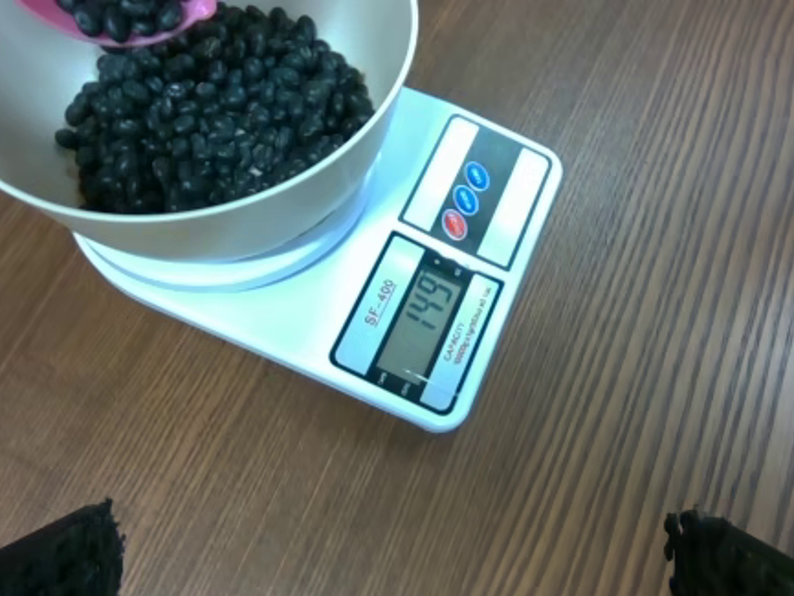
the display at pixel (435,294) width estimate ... 2.0 centimetres.
